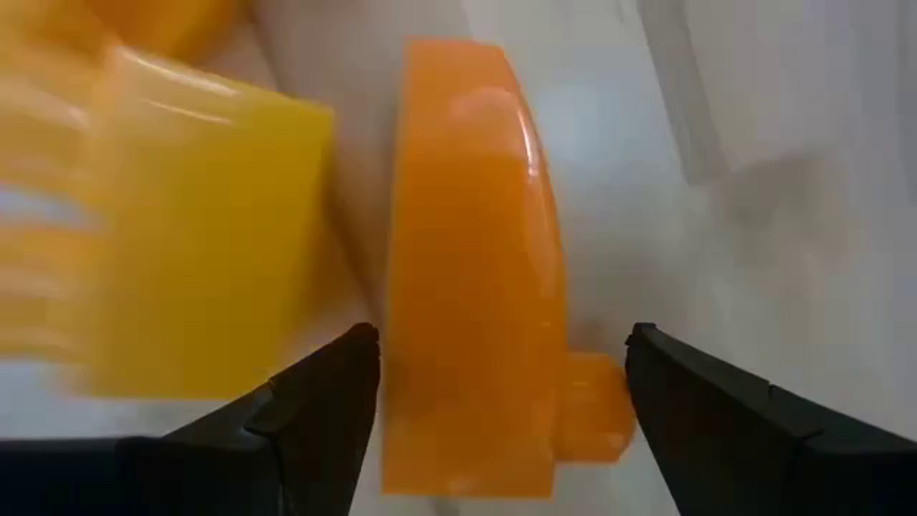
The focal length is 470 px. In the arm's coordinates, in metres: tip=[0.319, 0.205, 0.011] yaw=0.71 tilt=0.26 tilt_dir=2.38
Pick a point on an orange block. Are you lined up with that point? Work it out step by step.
Orange block: pixel (473, 344)
Going straight down, the gripper lands at: (505, 343)
Gap right in the picture ~ -0.007 m
Gap up in the picture ~ 0.002 m
Picture right, in the arm's axes = (cos(yaw), sin(yaw)) = (cos(0.71), sin(0.71)) = (0.758, 0.652)
Picture up, in the arm's axes = (-sin(yaw), cos(yaw)) = (-0.652, 0.758)
Move = gap right * picture right + gap up * picture up = -0.007 * (0.758, 0.652) + 0.002 * (-0.652, 0.758) = (-0.007, -0.003) m
New position = tip + move = (0.319, 0.205) + (-0.007, -0.003) = (0.312, 0.202) m
Length of the move = sqrt((-0.007)**2 + (-0.003)**2) = 0.008 m
Lined up (within 0.02 m)? 0.008 < 0.02, so yes
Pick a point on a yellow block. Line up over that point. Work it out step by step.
Yellow block: pixel (201, 228)
Going straight down, the gripper lands at: (505, 343)
Gap right in the picture ~ -0.062 m
Gap up in the picture ~ 0.027 m
Picture right, in the arm's axes = (cos(yaw), sin(yaw)) = (cos(0.71), sin(0.71)) = (0.758, 0.652)
Picture up, in the arm's axes = (-sin(yaw), cos(yaw)) = (-0.652, 0.758)
Move = gap right * picture right + gap up * picture up = -0.062 * (0.758, 0.652) + 0.027 * (-0.652, 0.758) = (-0.065, -0.020) m
New position = tip + move = (0.319, 0.205) + (-0.065, -0.020) = (0.254, 0.185) m
Length of the move = sqrt((-0.065)**2 + (-0.020)**2) = 0.068 m
Lined up before moving (within 0.02 m)? 0.068 >= 0.02, so no
